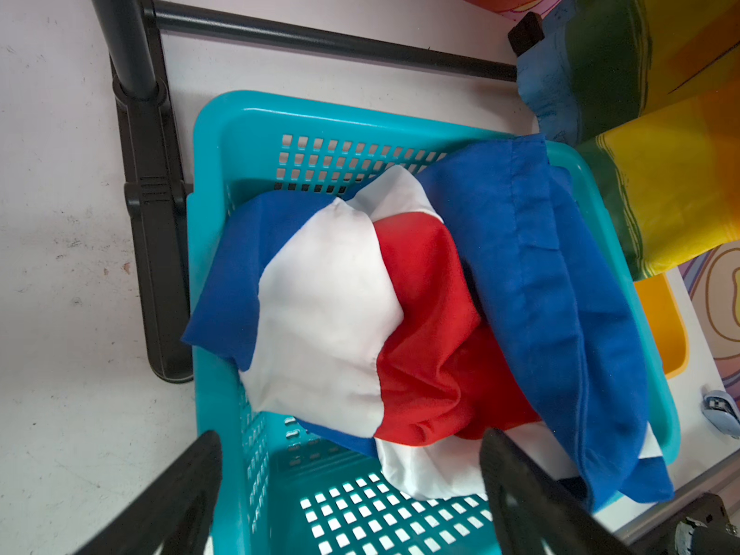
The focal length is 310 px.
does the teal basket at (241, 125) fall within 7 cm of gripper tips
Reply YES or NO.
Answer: NO
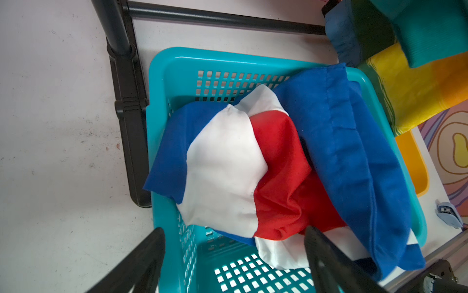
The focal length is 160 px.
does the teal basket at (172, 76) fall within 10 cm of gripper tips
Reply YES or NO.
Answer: NO
